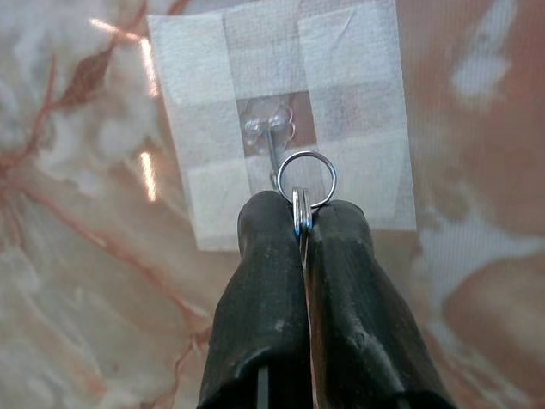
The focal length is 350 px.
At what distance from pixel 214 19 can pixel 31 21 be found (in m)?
0.094

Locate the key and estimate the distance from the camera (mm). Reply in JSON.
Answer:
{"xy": [298, 215], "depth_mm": 100}

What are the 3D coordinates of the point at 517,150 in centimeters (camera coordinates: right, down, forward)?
(8.5, -1.9, 11.9)

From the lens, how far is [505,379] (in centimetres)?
15.0

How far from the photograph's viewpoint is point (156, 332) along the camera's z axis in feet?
0.679

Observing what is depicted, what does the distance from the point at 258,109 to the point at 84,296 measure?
165 millimetres

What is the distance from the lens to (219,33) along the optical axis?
0.439ft

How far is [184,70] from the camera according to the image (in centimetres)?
14.3

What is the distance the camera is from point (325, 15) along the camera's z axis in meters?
0.121

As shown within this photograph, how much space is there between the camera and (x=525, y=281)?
0.134 meters

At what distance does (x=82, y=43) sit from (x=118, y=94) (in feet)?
0.089

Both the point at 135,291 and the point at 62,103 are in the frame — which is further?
the point at 135,291

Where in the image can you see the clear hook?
(269, 135)

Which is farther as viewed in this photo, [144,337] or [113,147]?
[144,337]

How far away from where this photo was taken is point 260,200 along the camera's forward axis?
11.2cm

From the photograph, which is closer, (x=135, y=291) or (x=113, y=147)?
(x=113, y=147)

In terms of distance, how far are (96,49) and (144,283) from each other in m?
0.120

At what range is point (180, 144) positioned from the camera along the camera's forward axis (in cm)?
15.6

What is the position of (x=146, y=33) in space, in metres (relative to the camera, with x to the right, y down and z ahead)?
(-0.052, -0.071, 0.144)
